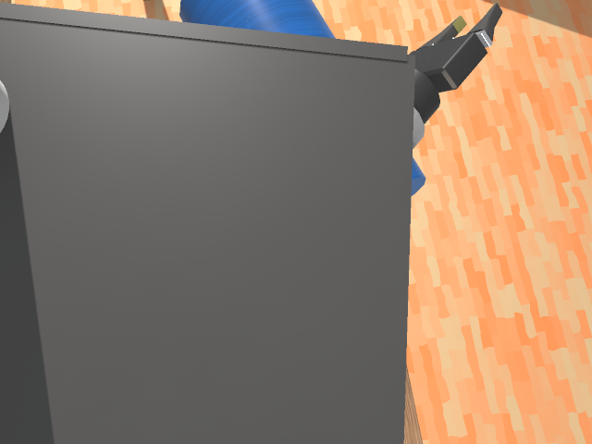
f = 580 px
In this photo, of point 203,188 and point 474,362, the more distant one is point 474,362.
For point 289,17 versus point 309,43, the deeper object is point 289,17.
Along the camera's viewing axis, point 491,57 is 185.1 cm out.
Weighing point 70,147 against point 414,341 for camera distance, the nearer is point 70,147.
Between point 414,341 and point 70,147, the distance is 144.8 cm.
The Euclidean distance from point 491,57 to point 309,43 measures 178.2 cm.
